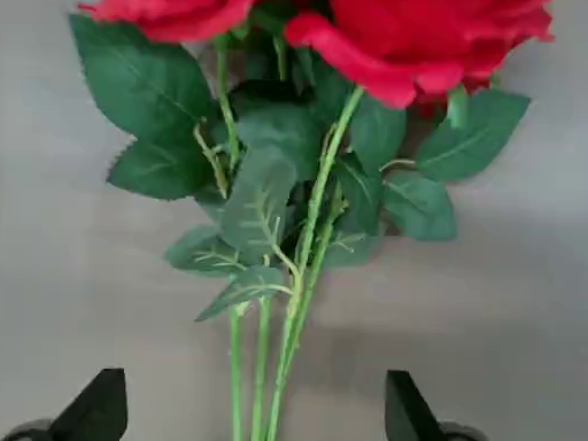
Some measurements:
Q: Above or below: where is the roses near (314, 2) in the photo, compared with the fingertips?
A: Above
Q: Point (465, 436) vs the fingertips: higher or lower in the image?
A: Lower
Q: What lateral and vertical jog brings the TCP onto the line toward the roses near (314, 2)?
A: Right by 0.019 meters; up by 0.130 meters
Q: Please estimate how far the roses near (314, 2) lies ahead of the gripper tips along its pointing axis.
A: 0.015 meters
